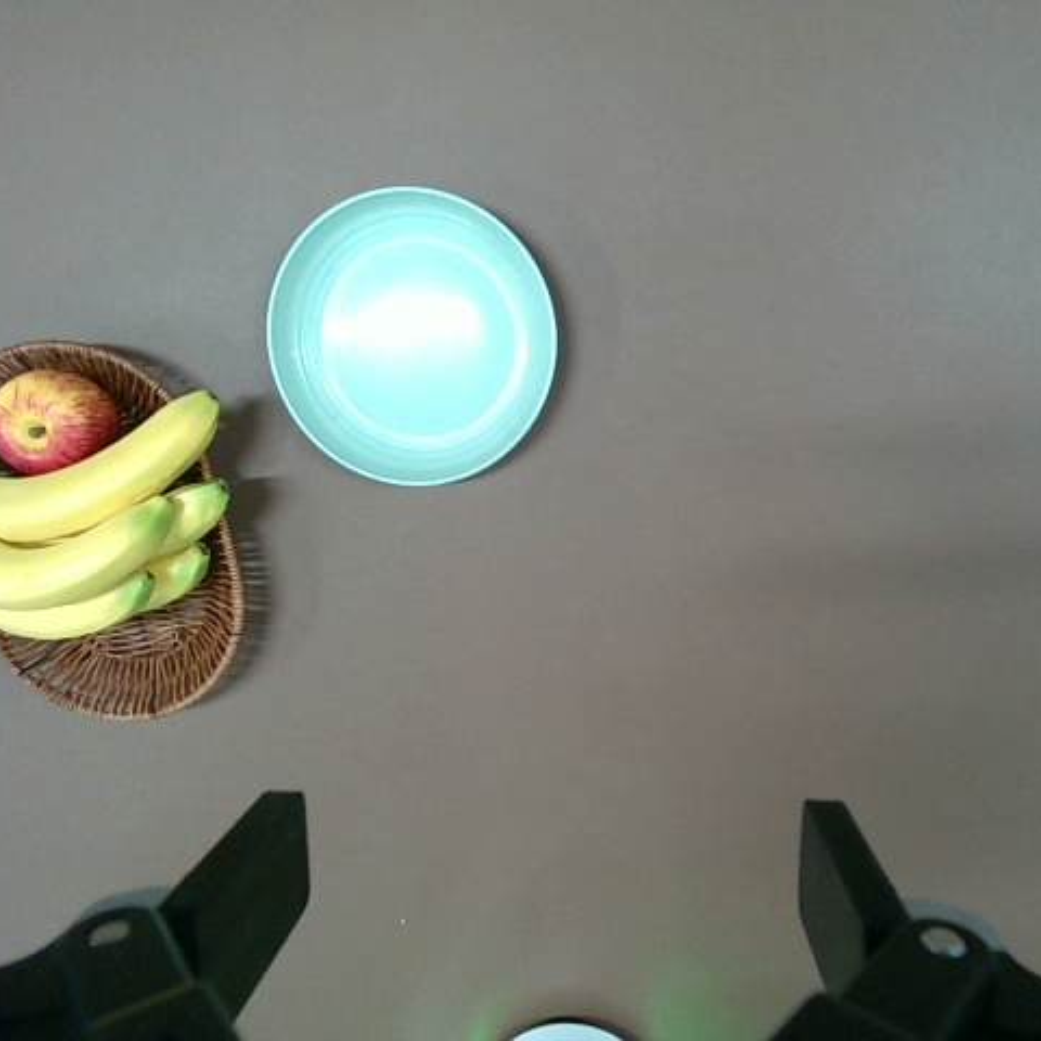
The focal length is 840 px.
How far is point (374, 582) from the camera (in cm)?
63.0
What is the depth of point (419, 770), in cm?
66.1
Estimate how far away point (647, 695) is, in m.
0.640
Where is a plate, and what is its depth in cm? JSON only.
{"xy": [410, 304], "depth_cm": 57.9}
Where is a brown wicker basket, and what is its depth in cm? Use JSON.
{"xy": [139, 671], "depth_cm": 63.9}
